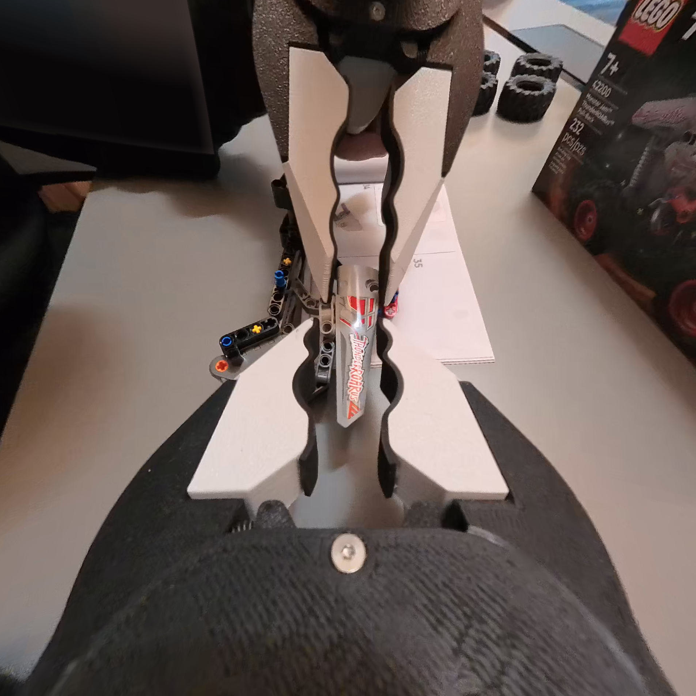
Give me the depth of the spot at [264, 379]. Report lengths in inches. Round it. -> Approximately 4 in
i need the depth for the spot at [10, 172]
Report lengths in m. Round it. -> Approximately 0.28 m
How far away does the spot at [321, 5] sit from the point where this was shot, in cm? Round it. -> Approximately 11 cm
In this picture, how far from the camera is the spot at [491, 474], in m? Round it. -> Approximately 0.07 m
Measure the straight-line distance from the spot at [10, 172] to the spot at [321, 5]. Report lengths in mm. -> Approximately 352 mm
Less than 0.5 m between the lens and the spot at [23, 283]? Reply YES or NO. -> YES
